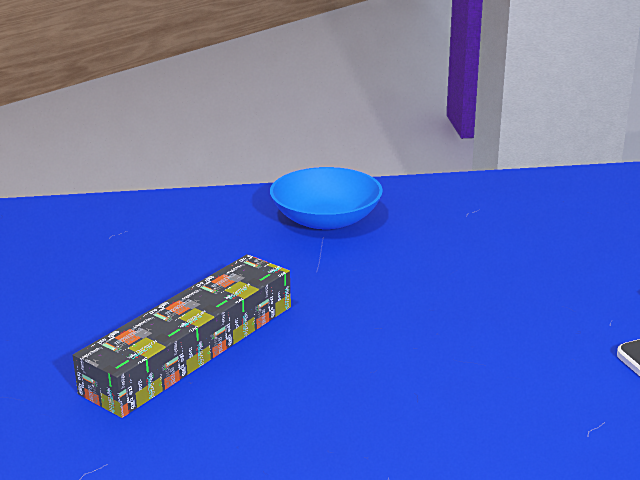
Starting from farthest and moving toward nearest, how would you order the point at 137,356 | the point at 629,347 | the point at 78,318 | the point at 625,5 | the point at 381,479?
the point at 625,5 > the point at 78,318 > the point at 629,347 > the point at 137,356 > the point at 381,479

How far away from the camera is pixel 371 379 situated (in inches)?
30.51

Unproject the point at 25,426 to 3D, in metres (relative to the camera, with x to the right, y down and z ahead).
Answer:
(-0.204, 0.129, 0.729)

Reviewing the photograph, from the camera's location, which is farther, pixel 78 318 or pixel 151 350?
pixel 78 318

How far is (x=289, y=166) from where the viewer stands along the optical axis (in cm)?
316.9

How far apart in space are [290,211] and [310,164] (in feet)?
7.305

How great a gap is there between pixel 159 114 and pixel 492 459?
9.841 feet

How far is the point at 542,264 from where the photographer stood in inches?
36.49

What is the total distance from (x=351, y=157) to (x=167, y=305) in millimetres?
2452

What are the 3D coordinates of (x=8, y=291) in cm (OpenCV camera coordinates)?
(-26.4, 4.4, 89.3)

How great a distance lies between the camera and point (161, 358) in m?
0.751

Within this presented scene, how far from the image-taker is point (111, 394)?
73.2 cm

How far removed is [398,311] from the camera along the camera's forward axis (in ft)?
2.818

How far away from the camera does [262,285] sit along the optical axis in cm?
82.7

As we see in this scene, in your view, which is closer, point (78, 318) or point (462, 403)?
point (462, 403)

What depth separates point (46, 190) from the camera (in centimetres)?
303.1

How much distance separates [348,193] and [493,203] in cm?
14.3
